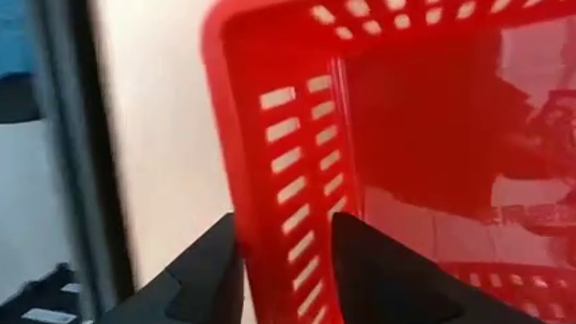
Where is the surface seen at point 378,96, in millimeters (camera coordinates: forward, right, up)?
(133, 27, 20)

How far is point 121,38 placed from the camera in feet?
0.497

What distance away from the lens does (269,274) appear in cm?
9.1

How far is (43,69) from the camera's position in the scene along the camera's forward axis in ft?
0.526

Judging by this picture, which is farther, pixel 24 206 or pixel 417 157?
pixel 24 206

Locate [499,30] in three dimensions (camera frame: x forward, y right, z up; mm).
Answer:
(121, 57, 36)

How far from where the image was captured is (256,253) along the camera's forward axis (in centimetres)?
8.7

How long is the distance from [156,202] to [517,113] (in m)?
0.124

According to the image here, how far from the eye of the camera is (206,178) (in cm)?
15.6

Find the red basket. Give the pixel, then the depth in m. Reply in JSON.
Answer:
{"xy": [284, 202], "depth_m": 0.100}

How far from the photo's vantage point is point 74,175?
0.167 m

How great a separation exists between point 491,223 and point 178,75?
0.364 feet

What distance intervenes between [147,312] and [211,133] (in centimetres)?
10.0

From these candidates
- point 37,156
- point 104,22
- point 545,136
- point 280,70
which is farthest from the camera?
point 37,156

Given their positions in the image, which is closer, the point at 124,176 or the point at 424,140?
the point at 424,140

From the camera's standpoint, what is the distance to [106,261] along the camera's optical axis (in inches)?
6.77

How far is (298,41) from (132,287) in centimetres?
12.9

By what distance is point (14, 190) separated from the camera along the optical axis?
1.106 metres
